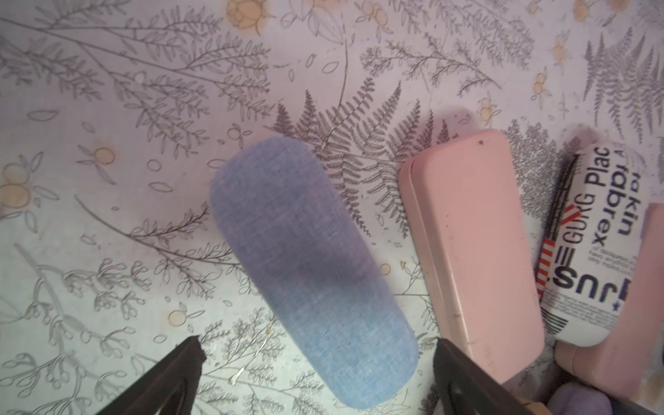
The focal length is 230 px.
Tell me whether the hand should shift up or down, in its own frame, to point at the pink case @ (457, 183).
Shift up.

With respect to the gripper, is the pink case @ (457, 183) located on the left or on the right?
Going by the photo, right.

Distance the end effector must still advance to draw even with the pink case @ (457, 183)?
0.072 m ahead.

